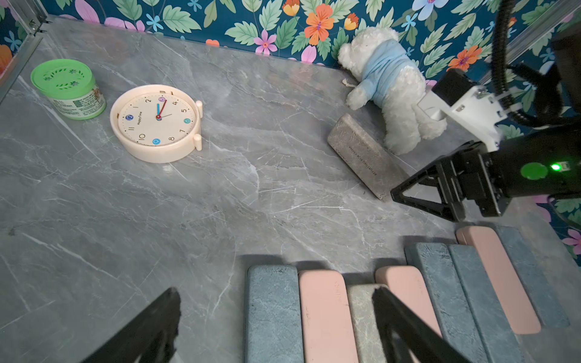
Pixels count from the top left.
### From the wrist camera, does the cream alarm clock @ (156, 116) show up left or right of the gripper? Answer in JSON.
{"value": "left"}

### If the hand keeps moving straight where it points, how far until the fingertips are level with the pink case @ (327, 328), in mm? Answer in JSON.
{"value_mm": 86}

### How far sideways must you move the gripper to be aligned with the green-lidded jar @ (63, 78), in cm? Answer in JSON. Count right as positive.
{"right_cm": -31.1}

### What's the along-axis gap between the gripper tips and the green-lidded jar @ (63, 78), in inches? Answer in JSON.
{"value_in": 10.2}

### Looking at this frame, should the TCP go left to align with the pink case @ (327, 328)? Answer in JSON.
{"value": false}

